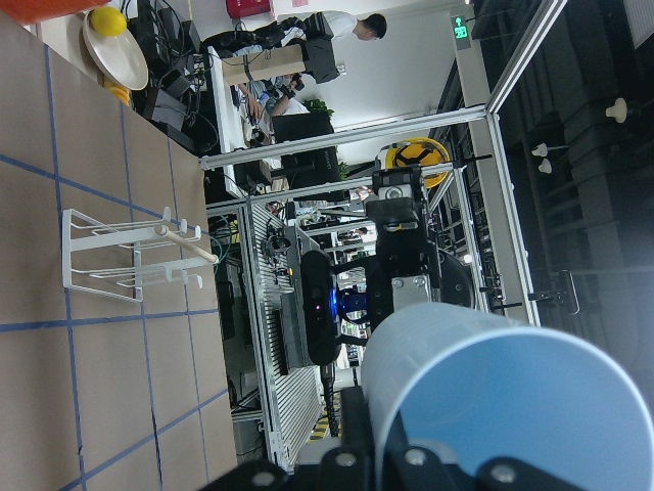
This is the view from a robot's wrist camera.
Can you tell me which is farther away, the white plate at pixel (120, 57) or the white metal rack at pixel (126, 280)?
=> the white plate
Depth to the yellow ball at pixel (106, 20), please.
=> ~1.084 m
